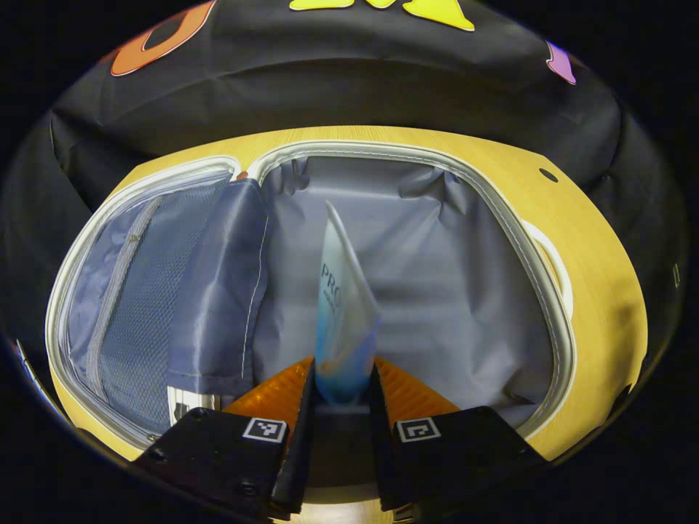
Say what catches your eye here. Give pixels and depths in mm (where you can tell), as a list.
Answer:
- open suitcase (542, 290): 113 mm
- white-blue tube (343, 320)

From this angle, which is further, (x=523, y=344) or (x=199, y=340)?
(x=523, y=344)

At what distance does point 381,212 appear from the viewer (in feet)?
0.73

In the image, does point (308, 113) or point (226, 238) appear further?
point (308, 113)

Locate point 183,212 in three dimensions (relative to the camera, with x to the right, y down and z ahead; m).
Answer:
(-0.150, -0.052, 0.167)

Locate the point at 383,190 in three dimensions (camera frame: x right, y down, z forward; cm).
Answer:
(3.6, -8.6, 23.3)

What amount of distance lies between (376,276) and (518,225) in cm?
12.2

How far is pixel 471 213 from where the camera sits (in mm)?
190

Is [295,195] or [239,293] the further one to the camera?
[295,195]

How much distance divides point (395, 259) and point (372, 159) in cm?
11.4

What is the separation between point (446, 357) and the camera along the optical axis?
14.3cm

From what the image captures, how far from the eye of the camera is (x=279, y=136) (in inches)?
14.30

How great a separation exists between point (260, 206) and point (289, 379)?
0.13 m

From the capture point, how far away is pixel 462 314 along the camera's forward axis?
0.534 feet

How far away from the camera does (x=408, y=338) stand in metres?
0.15

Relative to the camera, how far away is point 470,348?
0.481ft

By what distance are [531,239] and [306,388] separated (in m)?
0.18

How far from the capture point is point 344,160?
0.683 feet
